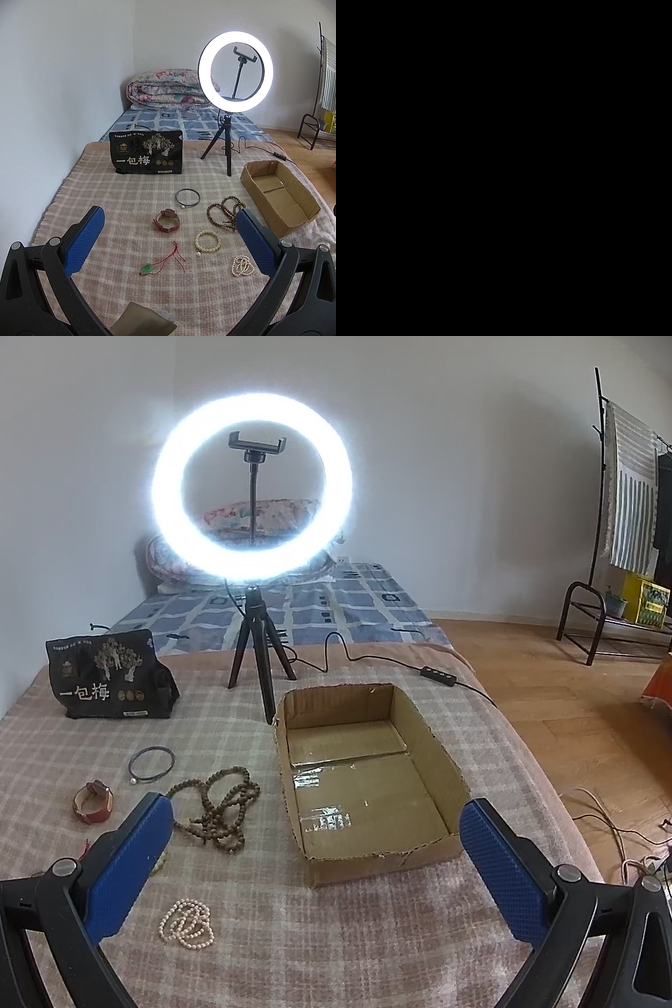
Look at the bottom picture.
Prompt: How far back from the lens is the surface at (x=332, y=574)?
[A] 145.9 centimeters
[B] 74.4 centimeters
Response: A

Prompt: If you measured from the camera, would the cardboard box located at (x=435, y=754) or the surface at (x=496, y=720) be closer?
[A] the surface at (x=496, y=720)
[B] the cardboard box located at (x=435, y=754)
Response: B

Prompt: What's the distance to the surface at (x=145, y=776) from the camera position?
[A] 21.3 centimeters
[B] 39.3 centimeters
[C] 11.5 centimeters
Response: B

